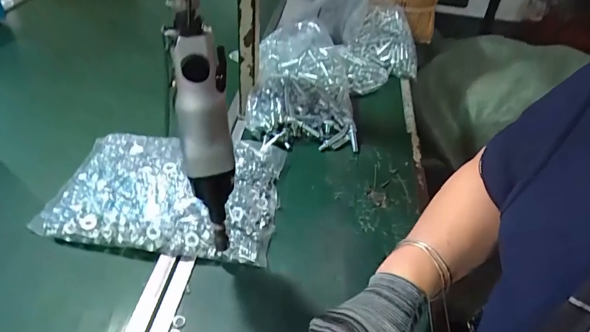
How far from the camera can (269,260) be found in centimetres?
48.2

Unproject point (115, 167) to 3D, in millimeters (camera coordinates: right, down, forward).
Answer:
(-234, 2, 539)

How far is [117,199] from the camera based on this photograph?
0.497m

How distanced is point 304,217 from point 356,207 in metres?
0.076

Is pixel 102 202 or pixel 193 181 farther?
pixel 102 202

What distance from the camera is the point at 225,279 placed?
461mm

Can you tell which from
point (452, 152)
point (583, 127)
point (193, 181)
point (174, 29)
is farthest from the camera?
point (452, 152)

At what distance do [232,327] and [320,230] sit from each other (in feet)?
0.561

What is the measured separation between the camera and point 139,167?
1.747 ft

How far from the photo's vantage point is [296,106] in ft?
2.218

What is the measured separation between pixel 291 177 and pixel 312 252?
136mm

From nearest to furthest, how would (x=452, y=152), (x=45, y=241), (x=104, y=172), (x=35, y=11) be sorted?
(x=45, y=241)
(x=104, y=172)
(x=35, y=11)
(x=452, y=152)

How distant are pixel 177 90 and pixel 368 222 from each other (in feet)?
1.031

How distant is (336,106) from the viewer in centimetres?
68.0

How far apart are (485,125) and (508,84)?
0.461 feet

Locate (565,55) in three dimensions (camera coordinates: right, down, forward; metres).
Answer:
(0.792, -0.324, 1.209)

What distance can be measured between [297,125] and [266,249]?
0.243 metres

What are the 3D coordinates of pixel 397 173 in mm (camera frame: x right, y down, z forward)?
(156, 11, 626)

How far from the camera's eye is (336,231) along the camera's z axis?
53.5cm

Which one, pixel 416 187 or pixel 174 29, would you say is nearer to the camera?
pixel 174 29

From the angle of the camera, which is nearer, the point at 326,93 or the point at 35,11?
the point at 326,93

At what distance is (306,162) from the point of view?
2.109 feet

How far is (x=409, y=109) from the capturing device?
0.773m
